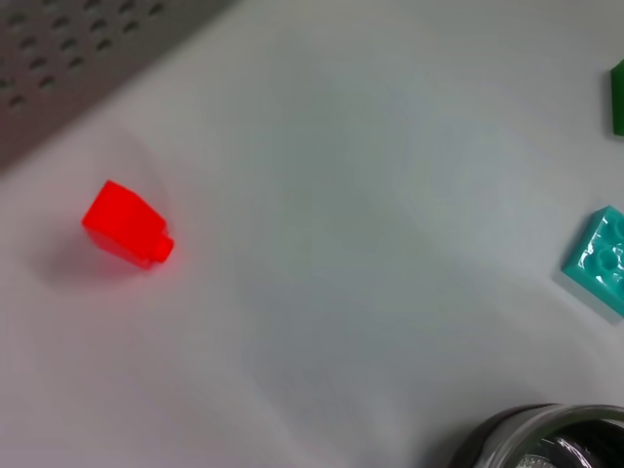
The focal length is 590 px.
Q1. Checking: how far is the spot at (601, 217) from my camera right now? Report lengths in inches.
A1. 9.3 inches

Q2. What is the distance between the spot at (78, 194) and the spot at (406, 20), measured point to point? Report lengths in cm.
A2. 15.1 centimeters

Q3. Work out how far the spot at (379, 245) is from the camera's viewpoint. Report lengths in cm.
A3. 22.7 centimeters

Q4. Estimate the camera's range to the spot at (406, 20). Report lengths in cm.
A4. 25.4 centimeters

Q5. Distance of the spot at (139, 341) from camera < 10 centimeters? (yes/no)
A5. no

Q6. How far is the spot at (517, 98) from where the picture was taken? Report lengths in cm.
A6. 25.3 centimeters

